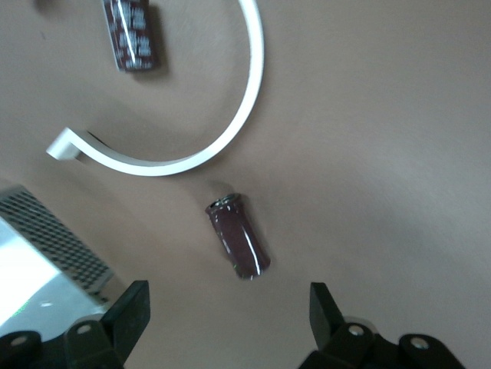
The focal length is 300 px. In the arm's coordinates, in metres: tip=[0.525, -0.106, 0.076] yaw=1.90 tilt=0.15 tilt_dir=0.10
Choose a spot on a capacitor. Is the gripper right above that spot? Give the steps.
Capacitor: at (238, 236)
Where the gripper would land: (237, 248)
Error right in the image ≈ 0.001 m
Error up in the image ≈ 0.009 m
Image right, in the arm's axes = (cos(yaw), sin(yaw)) = (cos(1.90), sin(1.90)) = (-0.323, 0.946)
Image up, in the arm's axes = (-sin(yaw), cos(yaw)) = (-0.946, -0.323)
Move = error right × image right + error up × image up = 0.001 × (-0.323, 0.946) + 0.009 × (-0.946, -0.323) = (-0.009, -0.002) m
New position = tip + move = (0.525, -0.106) + (-0.009, -0.002) = (0.516, -0.108) m
Length of the move = √((-0.009)² + (-0.002)²) = 0.009 m
Lined up (within 0.02 m)? 0.009 < 0.02, so yes
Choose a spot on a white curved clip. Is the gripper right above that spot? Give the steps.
White curved clip: at (224, 138)
Where the gripper would land: (237, 248)
Error right in the image ≈ -0.006 m
Error up in the image ≈ 0.084 m
Image right, in the arm's axes = (cos(yaw), sin(yaw)) = (cos(1.90), sin(1.90)) = (-0.323, 0.946)
Image up, in the arm's axes = (-sin(yaw), cos(yaw)) = (-0.946, -0.323)
Move = error right × image right + error up × image up = -0.006 × (-0.323, 0.946) + 0.084 × (-0.946, -0.323) = (-0.078, -0.033) m
New position = tip + move = (0.525, -0.106) + (-0.078, -0.033) = (0.447, -0.139) m
Length of the move = √((-0.078)² + (-0.033)²) = 0.085 m
Lined up (within 0.02 m)? 0.085 ≥ 0.02, so no
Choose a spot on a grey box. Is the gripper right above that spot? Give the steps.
Grey box: at (47, 253)
Where the gripper would land: (237, 248)
Error right in the image ≈ -0.143 m
Error up in the image ≈ 0.001 m
Image right, in the arm's axes = (cos(yaw), sin(yaw)) = (cos(1.90), sin(1.90)) = (-0.323, 0.946)
Image up, in the arm's axes = (-sin(yaw), cos(yaw)) = (-0.946, -0.323)
Move = error right × image right + error up × image up = -0.143 × (-0.323, 0.946) + 0.001 × (-0.946, -0.323) = (0.045, -0.136) m
New position = tip + move = (0.525, -0.106) + (0.045, -0.136) = (0.570, -0.242) m
Length of the move = √(0.045² + (-0.136)²) = 0.143 m
Lined up (within 0.02 m)? 0.143 ≥ 0.02, so no
